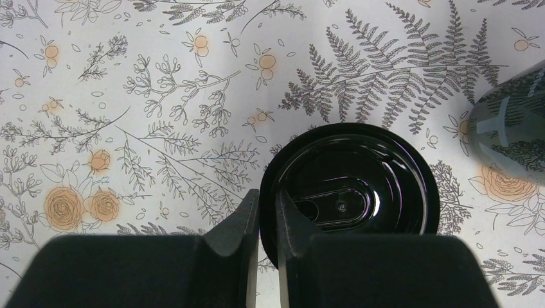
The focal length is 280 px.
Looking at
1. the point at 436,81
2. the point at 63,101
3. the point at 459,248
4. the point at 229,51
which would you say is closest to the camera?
the point at 459,248

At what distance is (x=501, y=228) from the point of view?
19.6cm

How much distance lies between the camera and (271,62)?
216 mm

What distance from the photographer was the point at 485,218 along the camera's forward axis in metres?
0.197

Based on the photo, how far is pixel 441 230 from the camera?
7.92 inches

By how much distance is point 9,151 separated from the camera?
25.1 centimetres

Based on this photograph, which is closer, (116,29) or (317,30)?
(317,30)

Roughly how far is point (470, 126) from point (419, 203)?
90 mm

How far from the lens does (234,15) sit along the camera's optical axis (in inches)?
8.65

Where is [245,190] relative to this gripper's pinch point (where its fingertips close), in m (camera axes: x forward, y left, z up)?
(0.071, 0.020, -0.008)

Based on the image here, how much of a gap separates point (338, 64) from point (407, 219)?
12.5 centimetres

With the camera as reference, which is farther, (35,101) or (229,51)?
(35,101)

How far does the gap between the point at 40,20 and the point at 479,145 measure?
0.364 meters

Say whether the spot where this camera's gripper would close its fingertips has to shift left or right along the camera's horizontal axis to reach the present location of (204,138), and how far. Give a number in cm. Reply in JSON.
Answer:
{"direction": "left", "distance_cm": 5.4}

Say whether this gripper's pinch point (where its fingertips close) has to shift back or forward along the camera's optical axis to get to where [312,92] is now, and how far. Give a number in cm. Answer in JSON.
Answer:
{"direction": "forward", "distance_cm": 6.3}

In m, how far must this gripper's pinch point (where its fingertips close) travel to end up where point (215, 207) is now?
0.090

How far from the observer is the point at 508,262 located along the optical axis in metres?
0.195

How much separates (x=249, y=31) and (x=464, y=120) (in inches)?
6.89

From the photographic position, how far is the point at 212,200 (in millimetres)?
225

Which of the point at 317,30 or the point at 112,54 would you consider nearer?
the point at 317,30

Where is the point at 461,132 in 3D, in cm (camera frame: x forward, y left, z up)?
(19.9, -13.6, 1.8)

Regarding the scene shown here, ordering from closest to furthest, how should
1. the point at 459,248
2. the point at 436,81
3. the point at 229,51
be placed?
the point at 459,248 → the point at 436,81 → the point at 229,51

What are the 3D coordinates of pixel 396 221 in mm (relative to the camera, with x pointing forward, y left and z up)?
(145, -64, -34)

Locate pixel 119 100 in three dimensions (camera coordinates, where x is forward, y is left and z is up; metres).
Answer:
(0.235, 0.132, 0.048)

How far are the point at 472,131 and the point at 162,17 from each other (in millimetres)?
250

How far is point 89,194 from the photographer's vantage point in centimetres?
24.0

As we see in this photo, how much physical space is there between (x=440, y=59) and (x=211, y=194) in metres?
0.202
